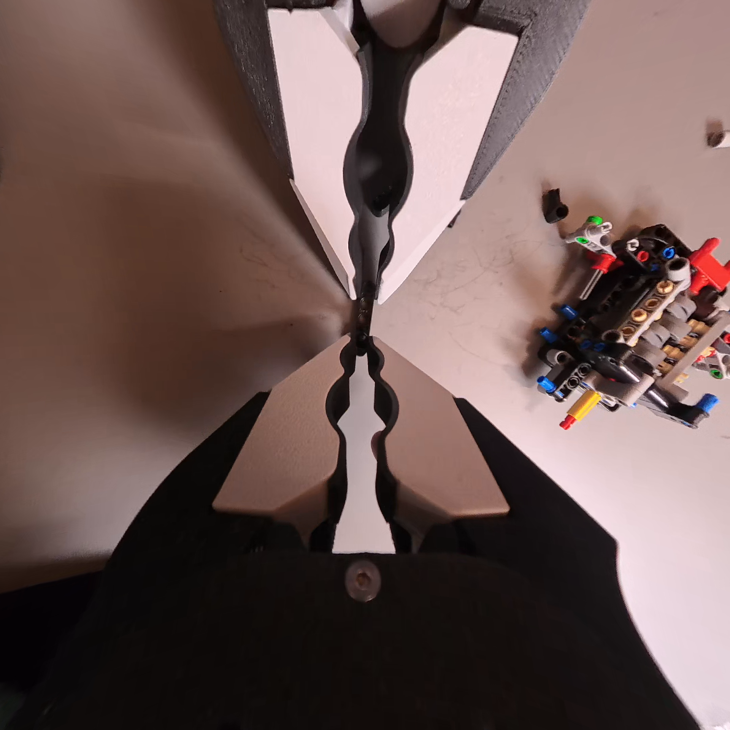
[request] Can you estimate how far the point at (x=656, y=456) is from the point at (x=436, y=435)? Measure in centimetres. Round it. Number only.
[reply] 20
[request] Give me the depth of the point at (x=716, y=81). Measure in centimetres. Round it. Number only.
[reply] 16
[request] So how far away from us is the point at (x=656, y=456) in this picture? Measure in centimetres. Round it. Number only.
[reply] 19
